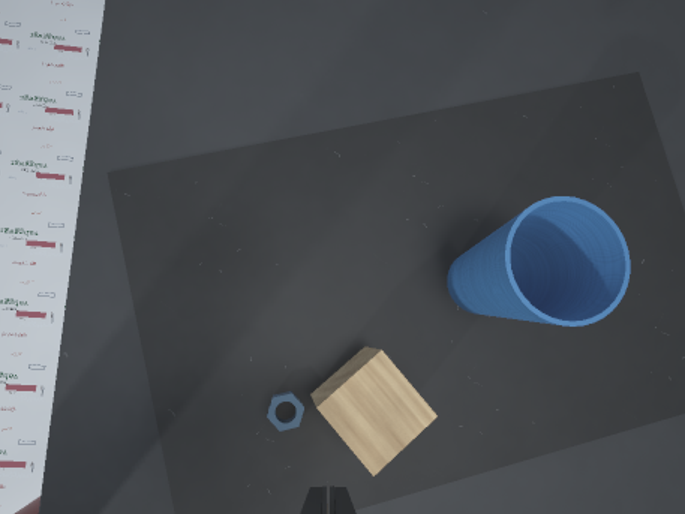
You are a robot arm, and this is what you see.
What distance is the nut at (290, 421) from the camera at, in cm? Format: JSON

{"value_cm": 31.1}

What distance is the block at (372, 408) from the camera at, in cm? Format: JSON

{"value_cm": 27.6}

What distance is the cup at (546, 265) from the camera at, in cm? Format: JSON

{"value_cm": 32.0}

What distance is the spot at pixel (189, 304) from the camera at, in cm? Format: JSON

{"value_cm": 32.6}

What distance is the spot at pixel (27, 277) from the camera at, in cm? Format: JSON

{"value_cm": 95.6}

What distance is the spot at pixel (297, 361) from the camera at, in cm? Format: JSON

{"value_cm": 33.1}

